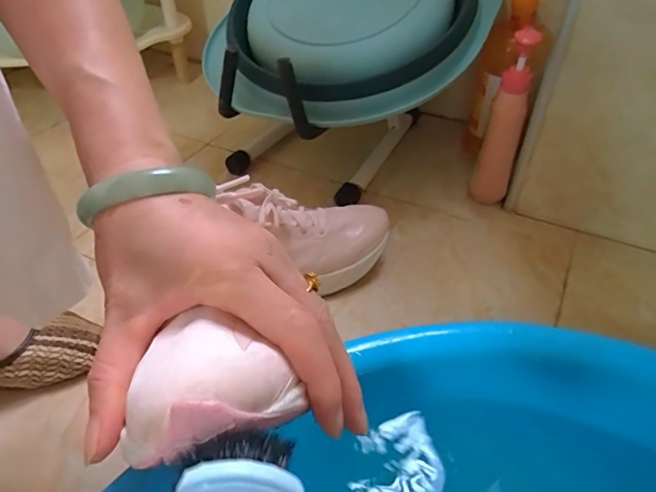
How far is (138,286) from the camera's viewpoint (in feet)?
0.640

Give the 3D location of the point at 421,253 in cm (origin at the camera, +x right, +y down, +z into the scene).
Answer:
(12.2, 1.0, 59.1)

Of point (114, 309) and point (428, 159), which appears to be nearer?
point (114, 309)

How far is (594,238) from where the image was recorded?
1.997 feet

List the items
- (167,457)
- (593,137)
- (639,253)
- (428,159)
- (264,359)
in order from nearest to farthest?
(167,457)
(264,359)
(593,137)
(639,253)
(428,159)

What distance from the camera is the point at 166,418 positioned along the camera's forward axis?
5.87 inches

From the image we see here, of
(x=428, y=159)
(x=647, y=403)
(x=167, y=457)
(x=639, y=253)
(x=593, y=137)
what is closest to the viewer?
(x=167, y=457)

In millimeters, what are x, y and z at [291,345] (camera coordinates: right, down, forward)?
(-15, 40, 184)

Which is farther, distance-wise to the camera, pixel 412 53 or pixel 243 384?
pixel 412 53

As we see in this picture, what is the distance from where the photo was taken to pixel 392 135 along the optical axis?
793 millimetres

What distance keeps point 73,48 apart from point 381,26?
42.6cm

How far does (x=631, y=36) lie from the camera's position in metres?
0.458

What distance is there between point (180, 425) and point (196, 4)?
3.288 feet

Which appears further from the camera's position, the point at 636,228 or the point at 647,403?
the point at 636,228

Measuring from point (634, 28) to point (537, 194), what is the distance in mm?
212

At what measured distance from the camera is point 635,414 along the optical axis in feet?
0.893

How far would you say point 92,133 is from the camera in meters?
0.225

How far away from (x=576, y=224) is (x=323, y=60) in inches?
15.54

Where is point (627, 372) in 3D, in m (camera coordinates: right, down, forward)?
(0.177, 0.075, 0.269)

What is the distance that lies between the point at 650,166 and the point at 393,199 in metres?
0.314

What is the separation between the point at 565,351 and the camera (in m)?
0.277

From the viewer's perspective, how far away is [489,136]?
1.992ft

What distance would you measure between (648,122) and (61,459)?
2.208ft
